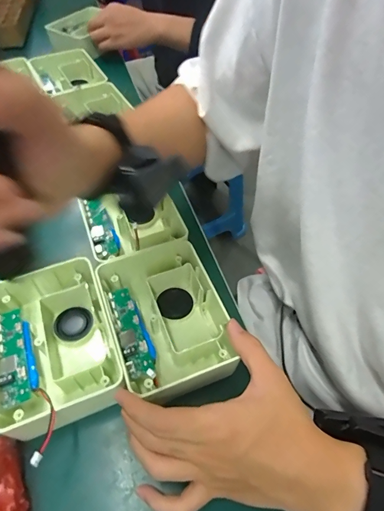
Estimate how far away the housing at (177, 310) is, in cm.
34.4
